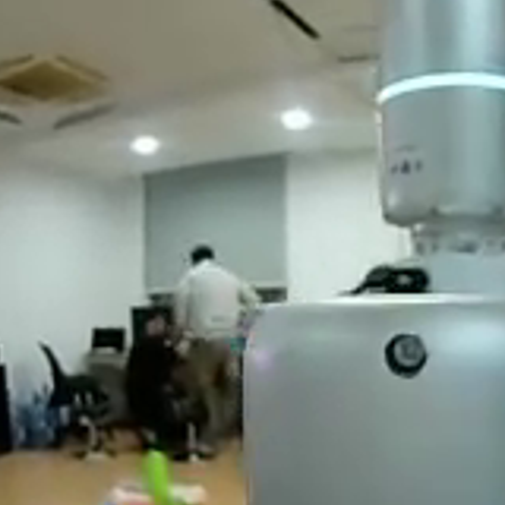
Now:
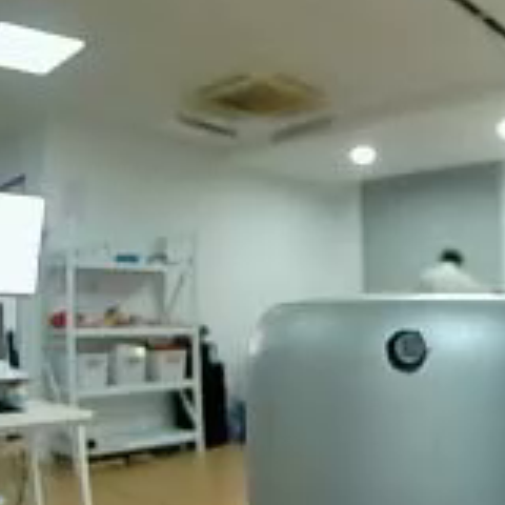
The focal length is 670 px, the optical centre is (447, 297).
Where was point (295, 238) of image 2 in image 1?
[76, 233]
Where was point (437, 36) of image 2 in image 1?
[224, 18]
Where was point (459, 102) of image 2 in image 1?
[245, 90]
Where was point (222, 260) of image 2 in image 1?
[2, 256]
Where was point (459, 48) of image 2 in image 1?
[246, 32]
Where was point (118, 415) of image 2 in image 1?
out of view
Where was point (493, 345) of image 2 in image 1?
moved
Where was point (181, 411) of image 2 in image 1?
out of view
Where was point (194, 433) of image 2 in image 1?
out of view
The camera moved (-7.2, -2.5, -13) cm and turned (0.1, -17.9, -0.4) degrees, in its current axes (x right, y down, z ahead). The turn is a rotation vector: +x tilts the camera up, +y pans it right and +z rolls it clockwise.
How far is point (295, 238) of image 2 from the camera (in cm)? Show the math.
Match in image 1: (76, 233)
Lens distortion: too large to triangulate
Depth by eye ~ 608.0 cm
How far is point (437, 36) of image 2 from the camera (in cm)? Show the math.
Match in image 1: (224, 18)
Lens distortion: too large to triangulate
Depth by eye ~ 354.8 cm
